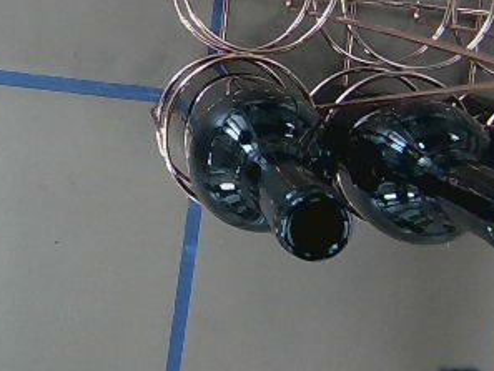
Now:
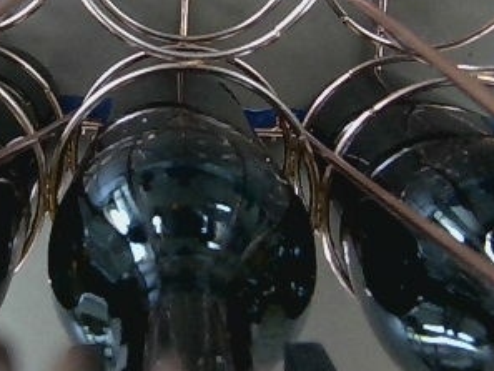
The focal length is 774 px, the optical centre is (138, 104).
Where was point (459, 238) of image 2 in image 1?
out of view
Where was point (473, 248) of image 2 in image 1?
out of view
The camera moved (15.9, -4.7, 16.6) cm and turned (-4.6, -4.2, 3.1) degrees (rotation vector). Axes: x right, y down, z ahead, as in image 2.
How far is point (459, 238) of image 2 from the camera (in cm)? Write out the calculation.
In image 1: out of view, so can't triangulate
Depth by eye: about 19.7 cm
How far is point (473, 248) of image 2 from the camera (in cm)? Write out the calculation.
In image 1: out of view, so can't triangulate
Depth by eye: about 19.3 cm
